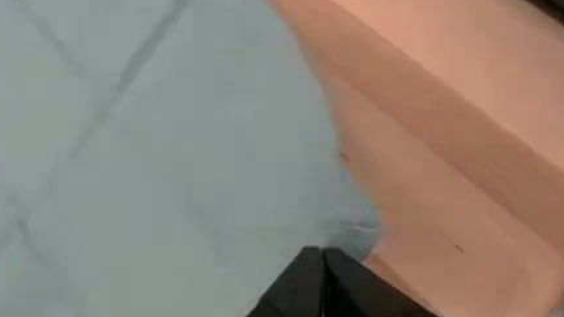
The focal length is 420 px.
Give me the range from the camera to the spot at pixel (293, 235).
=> 233 mm
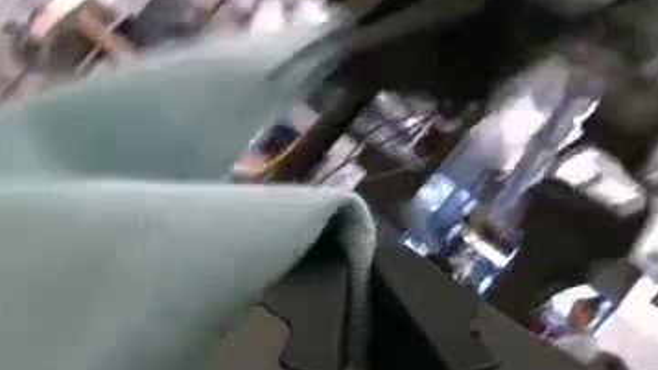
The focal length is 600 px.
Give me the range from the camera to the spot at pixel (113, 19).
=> 3197 mm
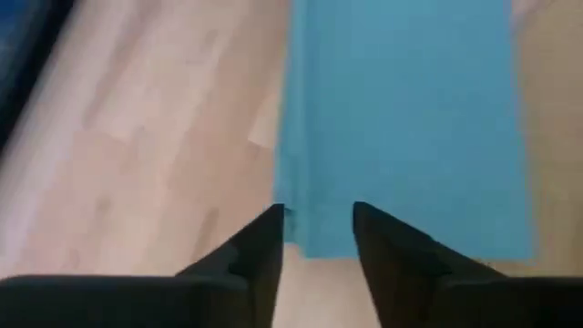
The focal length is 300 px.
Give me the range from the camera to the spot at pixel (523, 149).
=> 148 mm
